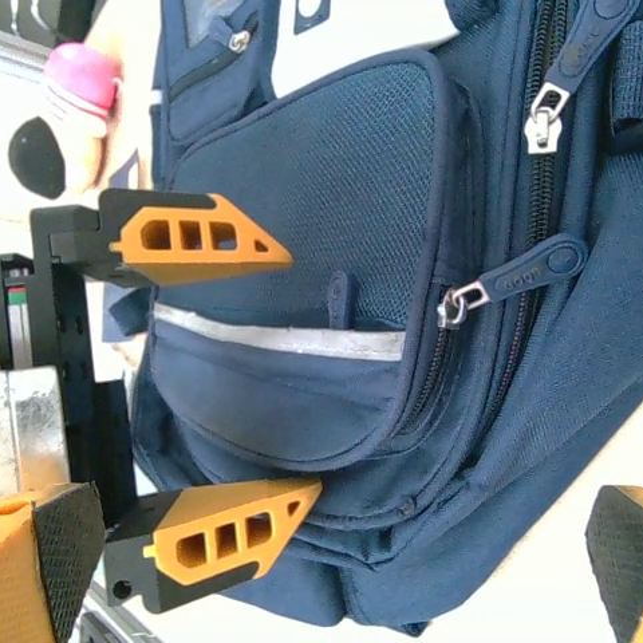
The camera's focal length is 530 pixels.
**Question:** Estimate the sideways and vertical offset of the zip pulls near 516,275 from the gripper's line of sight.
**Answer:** 47 millimeters right; 20 millimeters up

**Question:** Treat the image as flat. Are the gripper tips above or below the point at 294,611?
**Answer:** above

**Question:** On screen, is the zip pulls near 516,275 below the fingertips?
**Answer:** no

